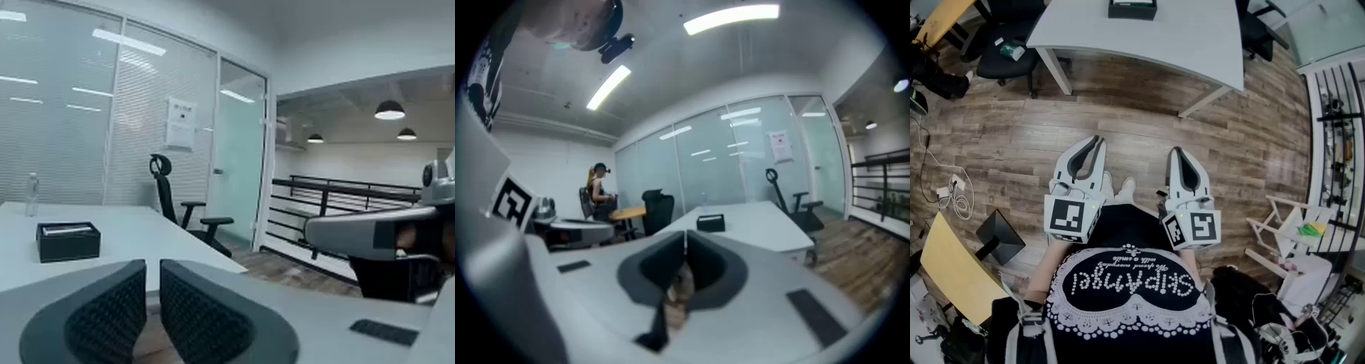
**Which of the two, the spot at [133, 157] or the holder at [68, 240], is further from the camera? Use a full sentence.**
Comparing the holder at [68, 240] and the spot at [133, 157], the more distant object is the spot at [133, 157].

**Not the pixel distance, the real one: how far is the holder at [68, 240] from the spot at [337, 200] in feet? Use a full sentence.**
The straight-line distance between the holder at [68, 240] and the spot at [337, 200] is 10.4 feet.

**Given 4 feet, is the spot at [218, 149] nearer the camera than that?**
No

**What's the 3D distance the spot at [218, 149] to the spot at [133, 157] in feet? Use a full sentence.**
Measured in 3D, the distance from the spot at [218, 149] to the spot at [133, 157] is 3.2 feet.

